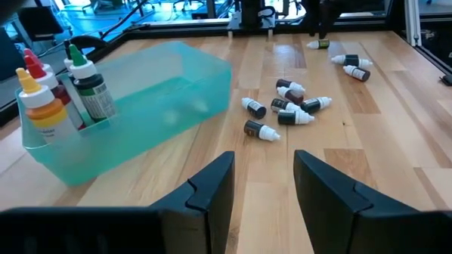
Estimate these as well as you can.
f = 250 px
Operator: If a push sent the narrow white cap seen at (35, 99) sliding away from the small bottle seen at (255, 129), which direction would it head from the camera's viewpoint, right or left? Return JSON.
Robot: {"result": "left"}
Operator: Seen from the camera, which direction should I sweep my arm to get from the small bottle seen at (255, 129) over to the narrow white cap seen at (35, 99): left or right? Return JSON.
Robot: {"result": "left"}
